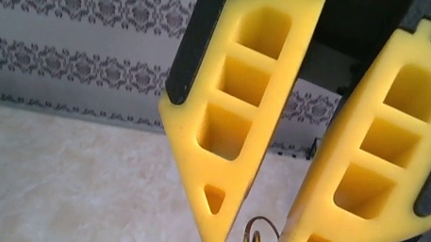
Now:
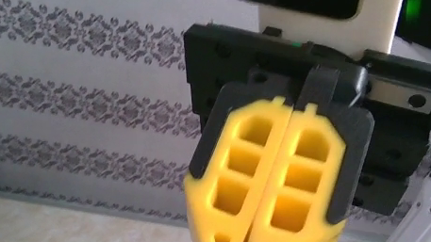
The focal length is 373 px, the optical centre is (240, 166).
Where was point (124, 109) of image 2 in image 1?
[134, 11]
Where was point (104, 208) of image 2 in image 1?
[118, 120]
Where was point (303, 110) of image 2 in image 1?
moved
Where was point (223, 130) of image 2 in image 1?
moved
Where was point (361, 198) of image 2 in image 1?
moved
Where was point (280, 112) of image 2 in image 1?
moved
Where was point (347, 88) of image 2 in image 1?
moved
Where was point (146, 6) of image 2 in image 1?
out of view
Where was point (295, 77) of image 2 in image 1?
moved
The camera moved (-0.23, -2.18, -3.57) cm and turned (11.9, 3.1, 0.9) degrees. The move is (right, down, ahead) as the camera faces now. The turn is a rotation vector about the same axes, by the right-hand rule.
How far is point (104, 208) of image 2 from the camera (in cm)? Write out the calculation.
Match in image 1: (118, 120)
Lens distortion: small
With the camera's turn undone = (118, 120) rotated by (-11.9, -3.1, -0.9) degrees = (96, 200)
Disparity in x = 96 - 104 = -8 px, too small to triangulate
Estimated depth ≈ 83.2 cm
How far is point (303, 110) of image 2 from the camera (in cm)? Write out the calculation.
Match in image 1: it moved, so can't triangulate
Estimated depth ≈ 12.3 cm
